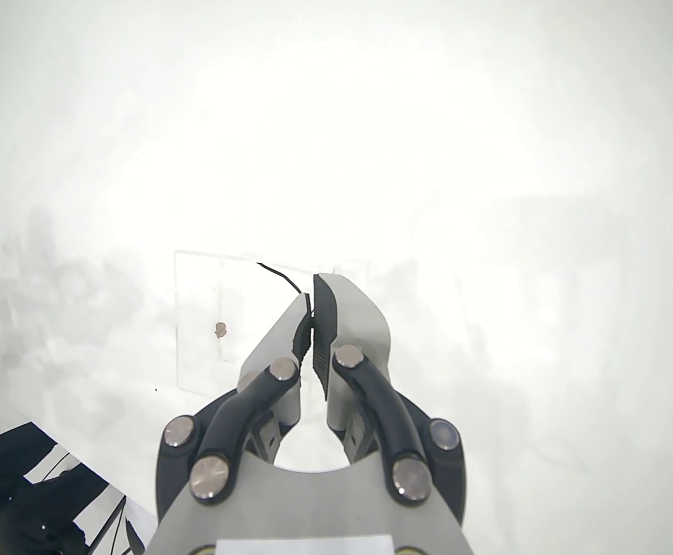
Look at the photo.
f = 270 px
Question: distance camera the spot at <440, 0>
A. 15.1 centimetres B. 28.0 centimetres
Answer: A

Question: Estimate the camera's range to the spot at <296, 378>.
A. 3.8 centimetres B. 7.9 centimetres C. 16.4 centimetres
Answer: B

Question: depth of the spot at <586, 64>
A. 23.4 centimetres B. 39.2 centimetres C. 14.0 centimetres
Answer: C

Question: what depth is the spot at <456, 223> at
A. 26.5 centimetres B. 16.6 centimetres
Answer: B

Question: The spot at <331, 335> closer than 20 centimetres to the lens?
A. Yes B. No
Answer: A

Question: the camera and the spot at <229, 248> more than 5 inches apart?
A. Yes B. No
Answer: A

